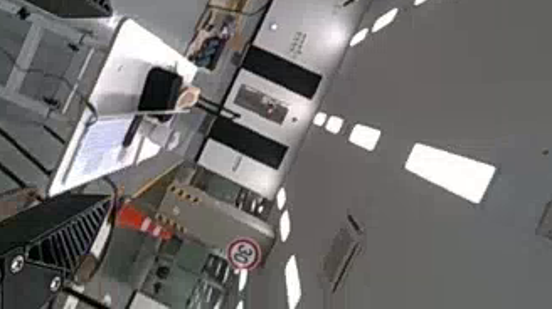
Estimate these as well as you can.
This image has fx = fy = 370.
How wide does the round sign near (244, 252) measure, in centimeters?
That'd be about 42.1 centimeters.
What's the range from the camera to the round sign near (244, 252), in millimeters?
Looks like 4756 millimeters.
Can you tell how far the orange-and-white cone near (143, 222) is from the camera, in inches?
I'd estimate 181.4 inches.
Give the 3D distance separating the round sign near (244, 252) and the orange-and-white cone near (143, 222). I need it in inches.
Straight line: 53.7 inches.
